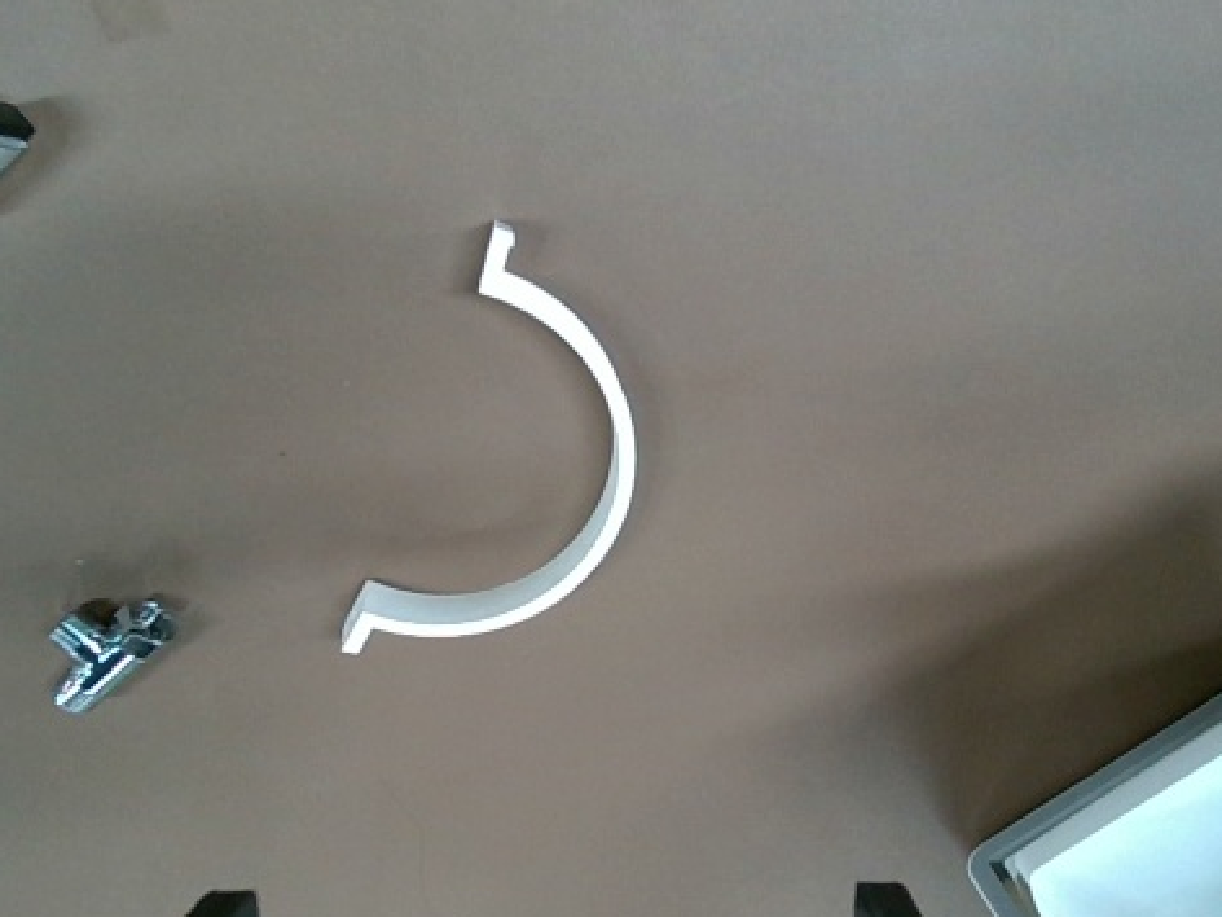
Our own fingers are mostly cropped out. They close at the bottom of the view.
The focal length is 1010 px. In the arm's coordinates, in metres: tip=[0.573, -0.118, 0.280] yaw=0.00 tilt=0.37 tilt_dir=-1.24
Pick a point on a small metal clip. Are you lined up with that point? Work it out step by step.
Small metal clip: at (107, 651)
Where the gripper would land: (513, 394)
Error right in the picture ≈ -0.180 m
Error up in the picture ≈ -0.096 m
Picture right, in the arm's axes = (cos(yaw), sin(yaw)) = (cos(0.00), sin(0.00)) = (1.000, 0.000)
Picture up, in the arm's axes = (-sin(yaw), cos(yaw)) = (0.000, 1.000)
Move = error right · picture right + error up · picture up = -0.180 · (1.000, 0.000) + (-0.096) · (0.000, 1.000) = (-0.180, -0.096) m
New position = tip + move = (0.573, -0.118) + (-0.180, -0.096) = (0.393, -0.214) m
Length of the move = √((-0.180)² + (-0.096)²) = 0.204 m
Lined up (within 0.02 m)? 0.204 ≥ 0.02, so no
